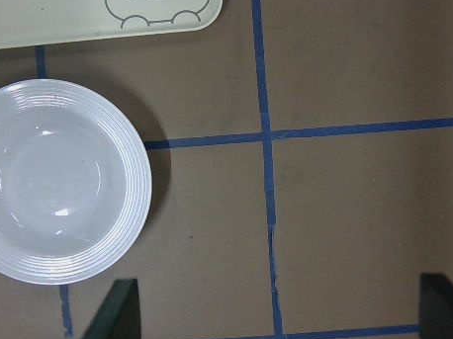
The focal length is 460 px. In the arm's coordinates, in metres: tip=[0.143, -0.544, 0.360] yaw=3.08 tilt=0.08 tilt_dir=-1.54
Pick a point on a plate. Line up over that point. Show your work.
Plate: at (48, 194)
Going straight down, the gripper lands at: (257, 166)
Offset right in the image: about -0.236 m
Offset up in the image: about -0.028 m
Image right, in the arm's axes = (cos(yaw), sin(yaw)) = (cos(3.08), sin(3.08)) = (-0.998, 0.062)
Image up, in the arm's axes = (-sin(yaw), cos(yaw)) = (-0.062, -0.998)
Move = offset right * image right + offset up * image up = -0.236 * (-0.998, 0.062) + (-0.028) * (-0.062, -0.998) = (0.237, 0.013) m
Target = tip + move = (0.143, -0.544) + (0.237, 0.013) = (0.380, -0.531) m
Distance to move = sqrt(0.237^2 + 0.013^2) = 0.237 m
Lined up to begin with (within 0.02 m)? 0.237 >= 0.02, so no
